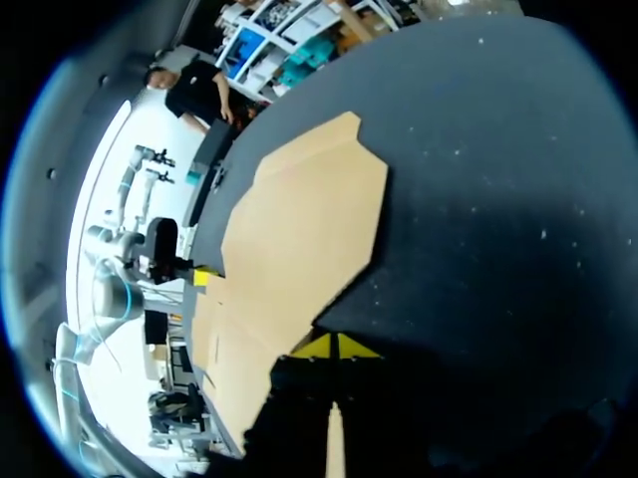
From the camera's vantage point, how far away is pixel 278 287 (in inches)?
6.49

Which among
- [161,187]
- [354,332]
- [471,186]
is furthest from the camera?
[161,187]

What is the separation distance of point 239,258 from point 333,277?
16.2 cm

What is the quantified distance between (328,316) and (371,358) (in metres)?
0.052

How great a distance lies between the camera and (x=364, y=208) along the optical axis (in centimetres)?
12.2

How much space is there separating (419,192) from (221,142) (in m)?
1.410

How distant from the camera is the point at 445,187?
9.1cm

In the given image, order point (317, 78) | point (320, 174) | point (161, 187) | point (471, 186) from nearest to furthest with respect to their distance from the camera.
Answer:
point (471, 186) < point (320, 174) < point (317, 78) < point (161, 187)

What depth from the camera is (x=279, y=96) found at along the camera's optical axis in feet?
8.155

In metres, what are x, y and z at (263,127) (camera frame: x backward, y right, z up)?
(-0.367, -0.150, 0.273)

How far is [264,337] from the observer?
165 millimetres

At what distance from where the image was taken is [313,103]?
0.231 m

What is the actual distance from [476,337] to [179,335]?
2.660 m

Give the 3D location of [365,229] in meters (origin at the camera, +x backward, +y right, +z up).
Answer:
(-0.118, 0.018, 0.015)

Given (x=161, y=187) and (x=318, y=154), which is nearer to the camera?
(x=318, y=154)

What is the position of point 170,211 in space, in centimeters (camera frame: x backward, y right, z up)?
(-214.1, -219.8, 59.7)

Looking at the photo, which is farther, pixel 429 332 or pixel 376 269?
pixel 376 269

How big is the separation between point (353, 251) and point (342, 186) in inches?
2.01

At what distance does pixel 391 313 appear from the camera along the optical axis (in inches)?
3.81

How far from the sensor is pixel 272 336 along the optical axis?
0.157 metres

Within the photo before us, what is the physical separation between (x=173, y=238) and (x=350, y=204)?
0.327 m

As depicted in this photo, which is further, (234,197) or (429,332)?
(234,197)

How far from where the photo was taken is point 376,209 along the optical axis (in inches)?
4.55
